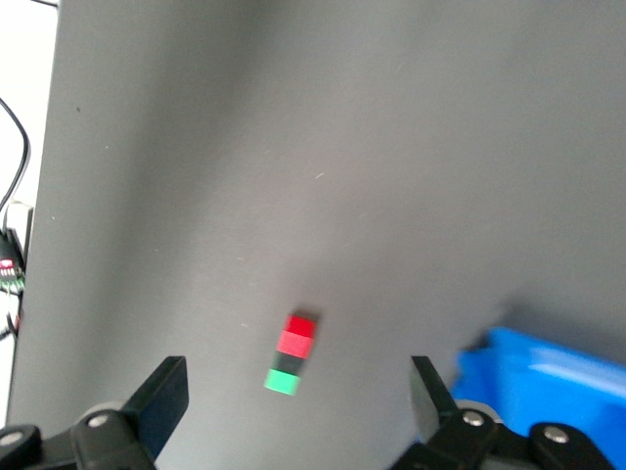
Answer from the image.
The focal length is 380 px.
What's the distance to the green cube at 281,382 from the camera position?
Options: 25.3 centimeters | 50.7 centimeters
50.7 centimeters
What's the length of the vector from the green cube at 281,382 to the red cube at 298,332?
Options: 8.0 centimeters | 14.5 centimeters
8.0 centimeters
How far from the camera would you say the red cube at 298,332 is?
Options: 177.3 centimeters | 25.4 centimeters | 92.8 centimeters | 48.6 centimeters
48.6 centimeters
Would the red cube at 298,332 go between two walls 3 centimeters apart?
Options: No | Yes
No
